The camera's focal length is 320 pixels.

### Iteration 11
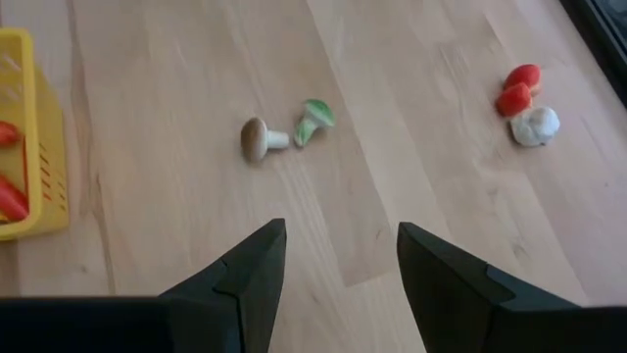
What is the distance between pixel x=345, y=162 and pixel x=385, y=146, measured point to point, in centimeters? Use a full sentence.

The actual distance between pixel x=345, y=162 and pixel x=385, y=146 is close to 3.8cm.

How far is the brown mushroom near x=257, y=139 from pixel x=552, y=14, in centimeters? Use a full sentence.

The brown mushroom near x=257, y=139 and pixel x=552, y=14 sit about 37.2cm from each other.

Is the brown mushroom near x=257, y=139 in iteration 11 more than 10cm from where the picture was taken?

Yep

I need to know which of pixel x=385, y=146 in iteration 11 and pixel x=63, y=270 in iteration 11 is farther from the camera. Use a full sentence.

For pixel x=385, y=146 in iteration 11 versus pixel x=63, y=270 in iteration 11, the deeper object is pixel x=385, y=146 in iteration 11.


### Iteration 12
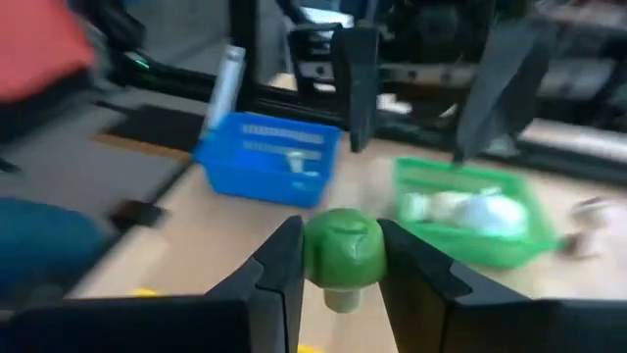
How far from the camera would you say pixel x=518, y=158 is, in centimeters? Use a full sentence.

As far as I can tell, pixel x=518, y=158 is 48.8cm from the camera.


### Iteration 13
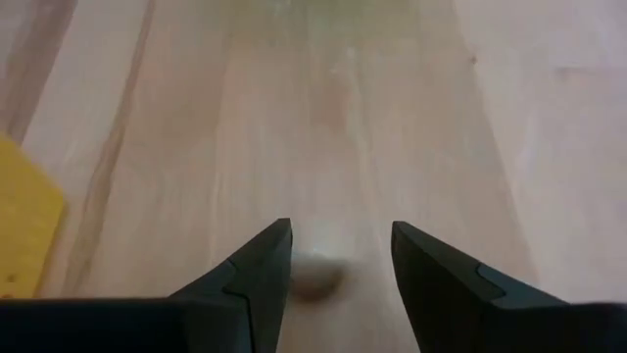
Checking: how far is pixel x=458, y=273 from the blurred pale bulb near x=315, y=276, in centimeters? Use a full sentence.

Pixel x=458, y=273 and the blurred pale bulb near x=315, y=276 are 7.3cm apart.

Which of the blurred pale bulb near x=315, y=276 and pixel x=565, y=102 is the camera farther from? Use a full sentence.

Ranking the blurred pale bulb near x=315, y=276 and pixel x=565, y=102 by depth, the farther comes out as pixel x=565, y=102.

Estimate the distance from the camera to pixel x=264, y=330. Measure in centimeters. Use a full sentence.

In camera coordinates, pixel x=264, y=330 has a depth of 7.0cm.

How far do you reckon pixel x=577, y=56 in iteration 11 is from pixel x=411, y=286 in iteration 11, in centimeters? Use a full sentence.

Pixel x=577, y=56 in iteration 11 and pixel x=411, y=286 in iteration 11 sit about 39.1cm from each other.

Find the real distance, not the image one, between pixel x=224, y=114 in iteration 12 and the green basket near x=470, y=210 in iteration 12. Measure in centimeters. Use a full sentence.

Going straight from pixel x=224, y=114 in iteration 12 to the green basket near x=470, y=210 in iteration 12 covers 32.0cm.

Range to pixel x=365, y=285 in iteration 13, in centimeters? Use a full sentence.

The depth of pixel x=365, y=285 in iteration 13 is 13.1cm.

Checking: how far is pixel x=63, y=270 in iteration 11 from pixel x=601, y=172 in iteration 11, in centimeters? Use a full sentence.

Pixel x=63, y=270 in iteration 11 and pixel x=601, y=172 in iteration 11 sit about 43.9cm from each other.

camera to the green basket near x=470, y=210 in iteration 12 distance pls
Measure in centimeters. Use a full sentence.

From the lens, the green basket near x=470, y=210 in iteration 12 is about 30.9cm away.

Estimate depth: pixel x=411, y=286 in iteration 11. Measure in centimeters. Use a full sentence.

Pixel x=411, y=286 in iteration 11 is at a depth of 9.3cm.

